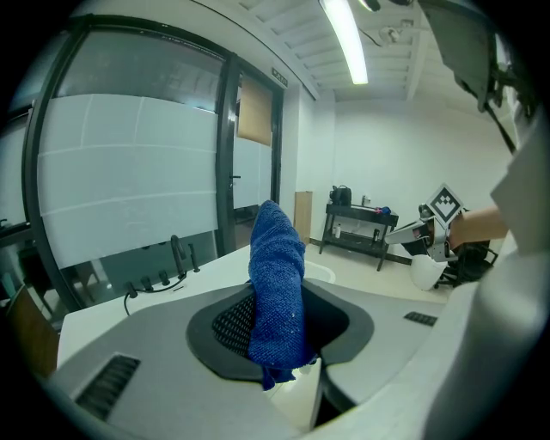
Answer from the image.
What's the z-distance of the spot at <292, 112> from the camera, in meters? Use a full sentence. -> The camera is separated from the spot at <292, 112> by 1.42 m.
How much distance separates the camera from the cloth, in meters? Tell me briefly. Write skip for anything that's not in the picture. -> From the lens, the cloth is about 0.08 m away.
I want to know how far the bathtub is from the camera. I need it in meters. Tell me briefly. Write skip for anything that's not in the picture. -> skip
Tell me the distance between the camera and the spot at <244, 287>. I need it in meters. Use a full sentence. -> Measured from the camera, the spot at <244, 287> is 0.09 m away.
